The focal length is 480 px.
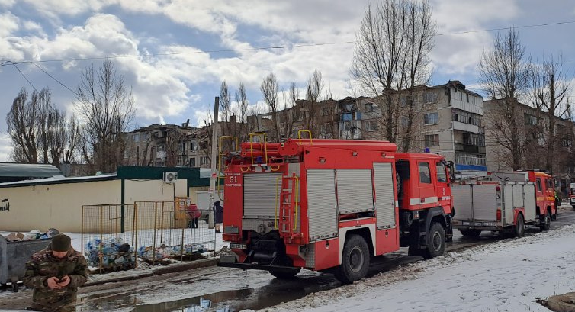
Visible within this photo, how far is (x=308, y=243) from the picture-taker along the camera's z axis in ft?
29.5

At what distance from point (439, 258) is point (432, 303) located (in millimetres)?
4966

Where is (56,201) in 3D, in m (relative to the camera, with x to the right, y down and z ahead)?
(-12.05, 2.35, 25.16)

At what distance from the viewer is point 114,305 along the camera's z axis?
8.68 m

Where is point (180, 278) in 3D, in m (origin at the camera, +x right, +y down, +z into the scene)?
(-2.56, 2.92, 11.49)

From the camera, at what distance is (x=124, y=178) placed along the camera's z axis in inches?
916

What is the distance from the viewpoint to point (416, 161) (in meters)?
12.5

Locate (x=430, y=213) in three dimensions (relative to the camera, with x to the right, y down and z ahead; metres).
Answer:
(3.79, 1.54, 12.66)

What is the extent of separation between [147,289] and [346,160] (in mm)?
4988

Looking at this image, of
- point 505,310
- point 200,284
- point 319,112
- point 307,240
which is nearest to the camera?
point 505,310

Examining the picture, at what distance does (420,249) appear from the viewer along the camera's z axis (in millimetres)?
12426

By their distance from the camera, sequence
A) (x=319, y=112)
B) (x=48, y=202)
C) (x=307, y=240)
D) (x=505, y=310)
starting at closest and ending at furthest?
(x=505, y=310), (x=307, y=240), (x=48, y=202), (x=319, y=112)

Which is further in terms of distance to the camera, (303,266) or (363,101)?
(363,101)

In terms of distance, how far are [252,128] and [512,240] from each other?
34.1 m

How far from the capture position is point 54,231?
11.9 metres

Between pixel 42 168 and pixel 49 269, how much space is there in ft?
118

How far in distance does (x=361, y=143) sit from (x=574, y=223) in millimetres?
20757

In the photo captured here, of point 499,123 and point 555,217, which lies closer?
point 555,217

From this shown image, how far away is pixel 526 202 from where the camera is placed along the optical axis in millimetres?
19854

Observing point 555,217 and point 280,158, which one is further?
point 555,217

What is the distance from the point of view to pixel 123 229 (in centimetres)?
1786

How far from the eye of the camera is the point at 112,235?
1508 centimetres

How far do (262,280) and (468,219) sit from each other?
10342mm
